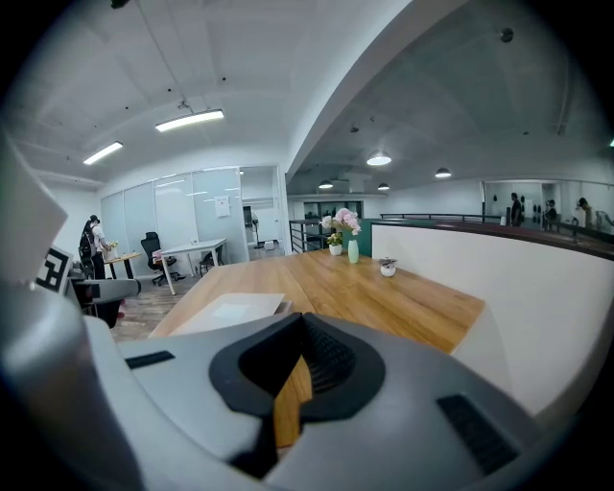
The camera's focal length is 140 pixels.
- How far away from the viewer does the spot at (x=375, y=159) sit?
A. 4.59 m
B. 2.58 m
C. 8.16 m
D. 1.45 m
- B.
- what's the real distance the spot at (x=233, y=321) to the spot at (x=367, y=233)
A. 0.37 m
B. 1.79 m
C. 0.81 m
- C.
- Of the two, the spot at (x=233, y=321) and the spot at (x=290, y=236), which is closest to the camera?
A. the spot at (x=233, y=321)
B. the spot at (x=290, y=236)
- A.
- What margin of depth does the spot at (x=313, y=109) have over the spot at (x=188, y=297)?
A. 0.87 m
B. 0.60 m
- A.
